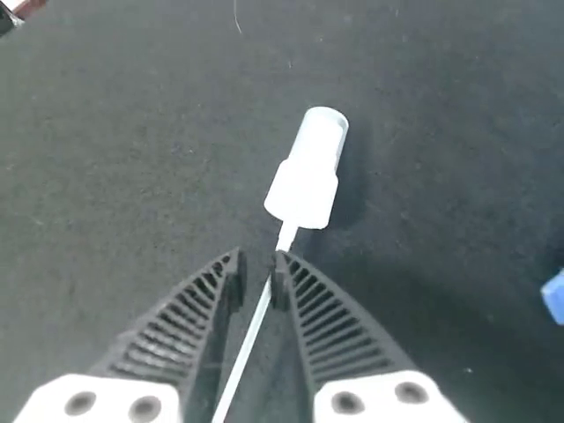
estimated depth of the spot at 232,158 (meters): 0.170
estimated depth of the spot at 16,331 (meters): 0.165
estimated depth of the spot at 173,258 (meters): 0.160
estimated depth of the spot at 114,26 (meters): 0.209
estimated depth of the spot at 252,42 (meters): 0.189
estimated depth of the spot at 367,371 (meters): 0.085
